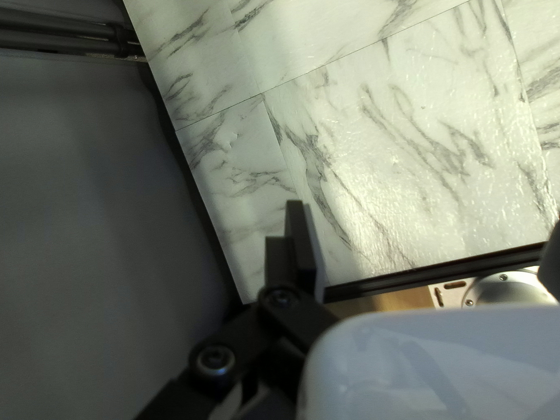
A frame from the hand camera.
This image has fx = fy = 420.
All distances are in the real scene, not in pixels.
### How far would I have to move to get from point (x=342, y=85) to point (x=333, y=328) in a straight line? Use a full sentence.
The distance from point (x=342, y=85) to point (x=333, y=328) is 536 mm.

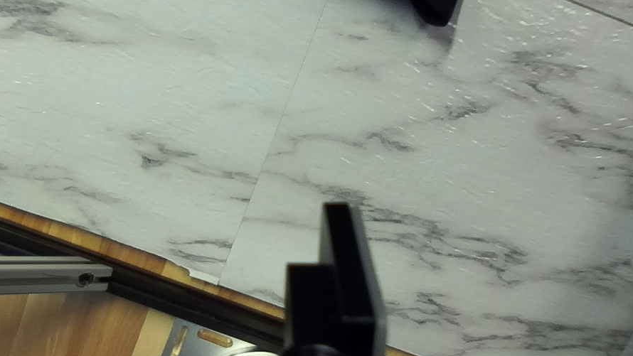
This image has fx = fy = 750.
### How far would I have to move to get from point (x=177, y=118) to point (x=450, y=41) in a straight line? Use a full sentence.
The distance from point (x=177, y=118) to point (x=450, y=41) is 196 mm.

